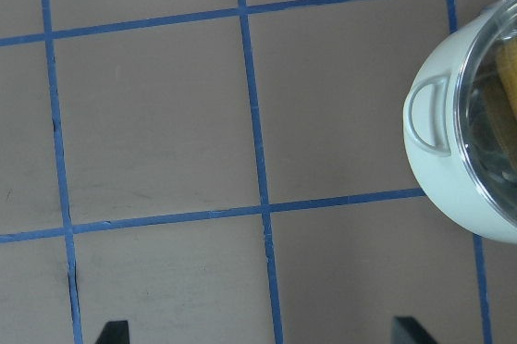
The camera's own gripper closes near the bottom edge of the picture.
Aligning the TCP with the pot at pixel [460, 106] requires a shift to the right.
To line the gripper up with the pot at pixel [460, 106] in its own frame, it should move 19.0cm right and 9.4cm up.
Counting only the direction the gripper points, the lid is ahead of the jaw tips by 29.5cm.
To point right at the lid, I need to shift 26.0cm right and 9.8cm up.
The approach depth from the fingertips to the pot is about 21.5cm.
